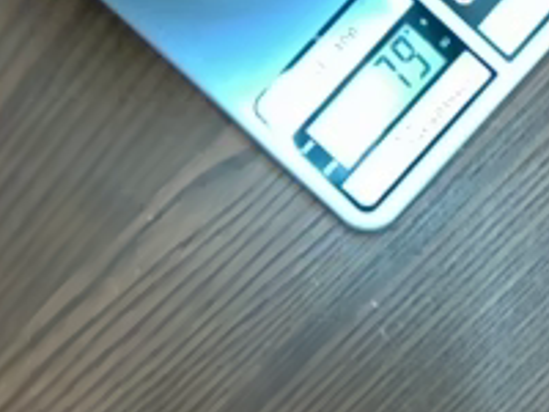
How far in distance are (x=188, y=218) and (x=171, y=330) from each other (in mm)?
41

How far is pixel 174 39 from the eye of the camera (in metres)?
0.321

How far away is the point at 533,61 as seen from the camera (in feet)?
1.013

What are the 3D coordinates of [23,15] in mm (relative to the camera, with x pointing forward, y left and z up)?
(351, 92, 71)

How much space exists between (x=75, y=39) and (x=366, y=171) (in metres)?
0.122

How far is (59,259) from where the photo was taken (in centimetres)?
33.7

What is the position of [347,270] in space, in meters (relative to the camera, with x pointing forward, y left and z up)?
(0.322, -0.027, -0.024)

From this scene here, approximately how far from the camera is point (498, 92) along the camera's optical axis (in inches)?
12.16

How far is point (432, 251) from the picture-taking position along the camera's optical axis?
1.047ft

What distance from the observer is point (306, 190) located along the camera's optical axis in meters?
0.328

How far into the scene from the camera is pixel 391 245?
1.054ft

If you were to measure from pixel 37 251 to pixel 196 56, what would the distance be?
93 mm

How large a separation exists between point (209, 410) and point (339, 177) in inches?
3.77

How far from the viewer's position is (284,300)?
0.324 metres

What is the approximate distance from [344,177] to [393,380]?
0.075m

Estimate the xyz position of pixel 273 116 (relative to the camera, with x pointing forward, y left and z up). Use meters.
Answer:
(0.314, -0.001, 0.031)

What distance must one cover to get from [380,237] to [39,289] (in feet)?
0.412

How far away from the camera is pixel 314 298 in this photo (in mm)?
323
